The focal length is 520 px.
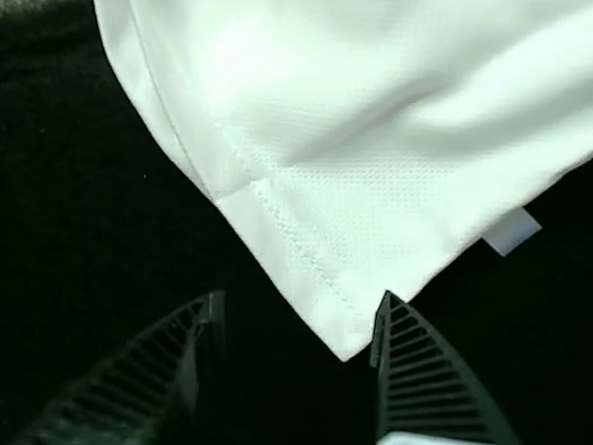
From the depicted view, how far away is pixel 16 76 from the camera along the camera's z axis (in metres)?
0.171

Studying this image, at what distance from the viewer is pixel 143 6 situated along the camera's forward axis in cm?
15.6

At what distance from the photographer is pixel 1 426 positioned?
7.25 inches

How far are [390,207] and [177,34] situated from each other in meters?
0.084

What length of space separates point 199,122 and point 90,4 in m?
0.054

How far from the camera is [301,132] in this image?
15.7 cm

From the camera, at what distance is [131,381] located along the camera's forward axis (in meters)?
0.092

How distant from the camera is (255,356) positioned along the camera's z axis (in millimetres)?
172

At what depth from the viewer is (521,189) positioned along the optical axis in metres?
0.154

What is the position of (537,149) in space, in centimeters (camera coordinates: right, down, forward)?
(6.9, -2.1, 15.4)

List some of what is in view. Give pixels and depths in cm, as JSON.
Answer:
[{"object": "white shirt", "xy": [386, 88], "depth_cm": 15.2}]

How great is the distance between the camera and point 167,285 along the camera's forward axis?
0.173 metres

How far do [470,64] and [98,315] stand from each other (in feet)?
0.469

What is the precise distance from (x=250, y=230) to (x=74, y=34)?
0.087 m

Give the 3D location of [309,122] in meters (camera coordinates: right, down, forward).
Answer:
(0.004, -0.030, 0.155)
